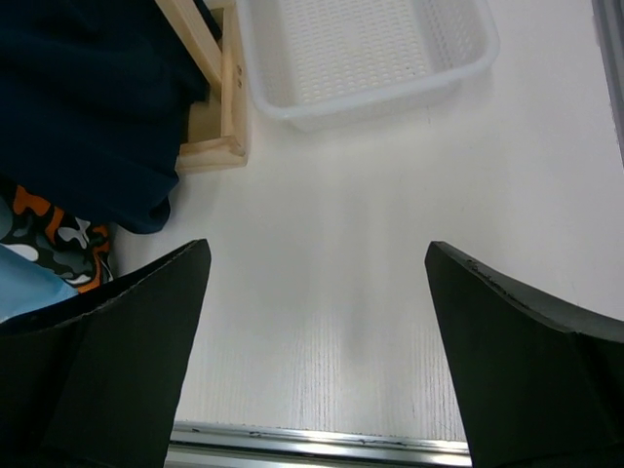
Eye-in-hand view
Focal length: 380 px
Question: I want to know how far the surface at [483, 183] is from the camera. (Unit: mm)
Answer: It's about 472 millimeters away.

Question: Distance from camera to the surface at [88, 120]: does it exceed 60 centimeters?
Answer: No

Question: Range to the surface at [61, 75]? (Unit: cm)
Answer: Estimated at 30.5 centimeters.

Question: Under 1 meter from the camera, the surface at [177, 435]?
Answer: Yes

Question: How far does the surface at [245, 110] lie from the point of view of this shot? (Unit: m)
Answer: Around 0.546 meters.

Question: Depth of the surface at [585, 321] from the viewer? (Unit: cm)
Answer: Around 7.5 centimeters.

